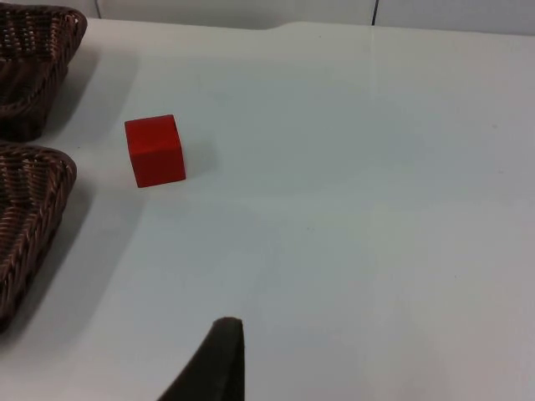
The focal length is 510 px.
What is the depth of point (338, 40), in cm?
69.5
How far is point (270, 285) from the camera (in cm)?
44.4
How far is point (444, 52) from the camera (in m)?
0.68
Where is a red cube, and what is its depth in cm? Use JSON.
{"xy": [155, 148], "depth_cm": 48.6}
